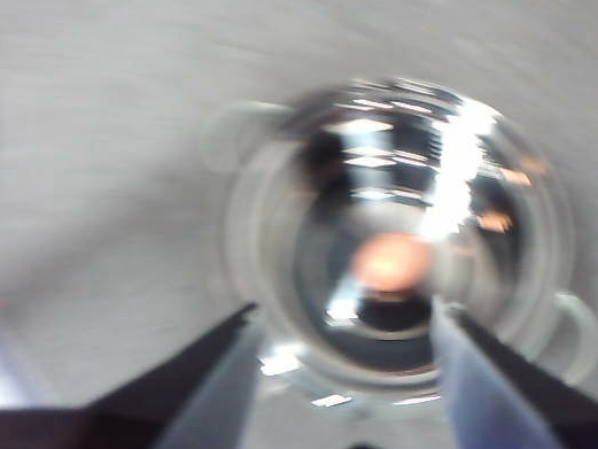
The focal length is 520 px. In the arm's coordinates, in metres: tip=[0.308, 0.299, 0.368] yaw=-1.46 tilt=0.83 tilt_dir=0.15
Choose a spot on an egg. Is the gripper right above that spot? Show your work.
Egg: pixel (394, 261)
Spot straight below the gripper: (372, 430)
Offset right in the image ≈ 0.019 m
Offset up in the image ≈ 0.118 m
Image right, in the arm's axes = (cos(yaw), sin(yaw)) = (cos(-1.46), sin(-1.46)) = (0.111, -0.994)
Image up, in the arm's axes = (-sin(yaw), cos(yaw)) = (0.994, 0.111)
Move = offset right × image right + offset up × image up = 0.019 × (0.111, -0.994) + 0.118 × (0.994, 0.111) = (0.119, -0.006) m
Goal = tip + move = (0.308, 0.299) + (0.119, -0.006) = (0.427, 0.293) m
Length of the move = √(0.119² + (-0.006)²) = 0.119 m
Lined up (within 0.02 m)? 0.119 ≥ 0.02, so no
